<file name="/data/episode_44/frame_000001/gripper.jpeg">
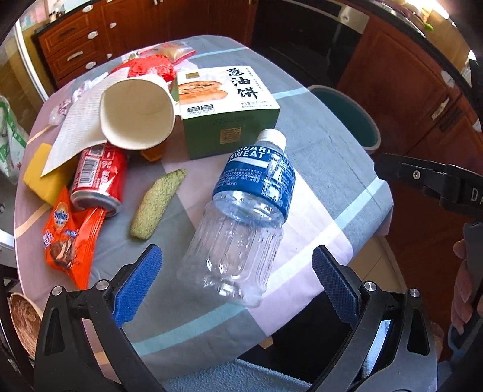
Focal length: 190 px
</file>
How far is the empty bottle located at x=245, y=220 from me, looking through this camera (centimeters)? 12.0 centimeters
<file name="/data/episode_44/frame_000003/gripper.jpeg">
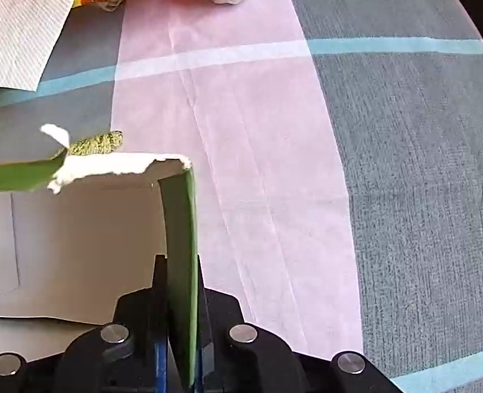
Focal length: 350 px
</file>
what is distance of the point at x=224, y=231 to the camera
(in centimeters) 17.4 centimeters
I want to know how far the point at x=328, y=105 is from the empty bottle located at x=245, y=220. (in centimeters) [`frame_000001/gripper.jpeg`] 51.9 centimeters
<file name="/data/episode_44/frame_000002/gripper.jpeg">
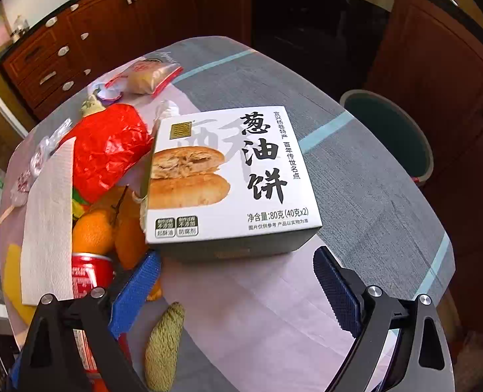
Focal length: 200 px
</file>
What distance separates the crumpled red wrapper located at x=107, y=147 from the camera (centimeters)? 13.3 centimeters
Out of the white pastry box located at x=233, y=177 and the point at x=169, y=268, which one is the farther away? the point at x=169, y=268
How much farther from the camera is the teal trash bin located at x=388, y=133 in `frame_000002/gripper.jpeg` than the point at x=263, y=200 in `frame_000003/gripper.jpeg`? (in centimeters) 20.8 centimeters
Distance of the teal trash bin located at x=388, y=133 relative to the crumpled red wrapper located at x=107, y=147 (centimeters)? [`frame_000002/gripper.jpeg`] 54.4 centimeters
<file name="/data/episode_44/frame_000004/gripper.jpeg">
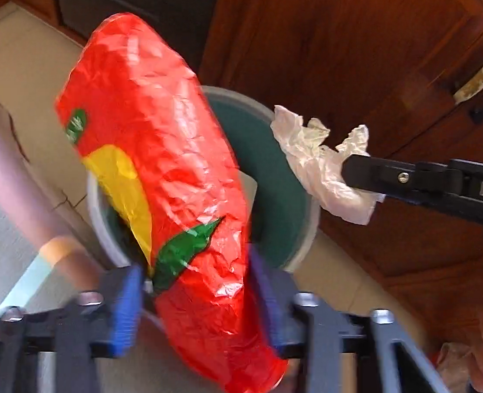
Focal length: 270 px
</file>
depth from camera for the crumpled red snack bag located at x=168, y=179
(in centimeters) 9.5 centimeters
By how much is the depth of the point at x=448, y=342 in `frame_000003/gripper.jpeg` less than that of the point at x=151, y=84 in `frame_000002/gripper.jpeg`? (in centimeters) 8.6 centimeters
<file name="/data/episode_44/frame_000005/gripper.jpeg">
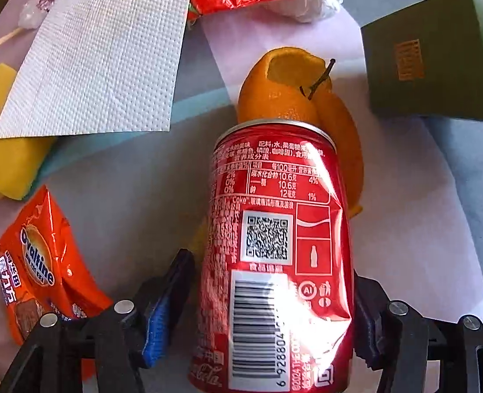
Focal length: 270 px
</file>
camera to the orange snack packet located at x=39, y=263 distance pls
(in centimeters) 10.4 centimeters
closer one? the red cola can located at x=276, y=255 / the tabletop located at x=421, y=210 the red cola can
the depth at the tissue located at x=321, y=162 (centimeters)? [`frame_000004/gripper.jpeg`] 15.0 centimeters
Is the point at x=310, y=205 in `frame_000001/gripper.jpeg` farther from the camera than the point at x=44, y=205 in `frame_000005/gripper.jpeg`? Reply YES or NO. YES
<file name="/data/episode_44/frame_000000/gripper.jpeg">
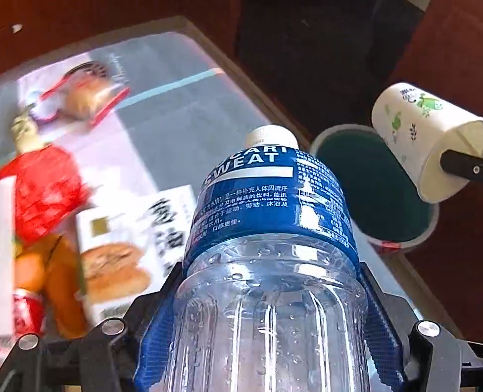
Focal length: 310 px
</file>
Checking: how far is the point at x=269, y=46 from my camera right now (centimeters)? 89.8 centimeters
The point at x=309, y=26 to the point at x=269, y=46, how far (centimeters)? 20.7 centimeters
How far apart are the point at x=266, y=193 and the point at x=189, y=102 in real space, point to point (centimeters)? 30.9 centimeters
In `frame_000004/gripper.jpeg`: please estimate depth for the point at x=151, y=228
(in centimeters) 9.8 centimeters
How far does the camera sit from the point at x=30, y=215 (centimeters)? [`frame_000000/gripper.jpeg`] 21.2 centimeters
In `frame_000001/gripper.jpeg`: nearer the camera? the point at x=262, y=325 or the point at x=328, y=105 the point at x=262, y=325
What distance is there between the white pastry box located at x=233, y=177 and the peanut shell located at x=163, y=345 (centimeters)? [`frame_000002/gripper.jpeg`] 13.3 centimeters
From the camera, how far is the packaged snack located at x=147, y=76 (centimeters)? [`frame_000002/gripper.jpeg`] 23.2 centimeters
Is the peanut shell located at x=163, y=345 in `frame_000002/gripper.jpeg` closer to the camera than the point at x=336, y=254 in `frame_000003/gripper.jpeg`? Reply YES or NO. YES
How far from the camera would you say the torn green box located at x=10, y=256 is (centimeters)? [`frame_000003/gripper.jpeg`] 14.9 centimeters
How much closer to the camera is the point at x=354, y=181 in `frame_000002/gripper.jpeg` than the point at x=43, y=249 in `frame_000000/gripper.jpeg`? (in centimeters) 4.0 centimeters
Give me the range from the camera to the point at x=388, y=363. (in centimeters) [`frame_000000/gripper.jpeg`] 7.2 centimeters
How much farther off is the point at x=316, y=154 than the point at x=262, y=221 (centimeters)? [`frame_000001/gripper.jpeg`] 10.5 centimeters
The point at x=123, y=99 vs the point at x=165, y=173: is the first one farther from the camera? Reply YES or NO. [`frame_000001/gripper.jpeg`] NO
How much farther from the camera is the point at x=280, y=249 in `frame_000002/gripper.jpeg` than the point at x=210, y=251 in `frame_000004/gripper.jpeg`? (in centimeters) 4.4 centimeters
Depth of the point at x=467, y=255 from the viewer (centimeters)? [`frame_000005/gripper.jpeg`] 13.8 centimeters
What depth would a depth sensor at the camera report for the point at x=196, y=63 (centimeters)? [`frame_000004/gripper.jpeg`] 45.2 centimeters
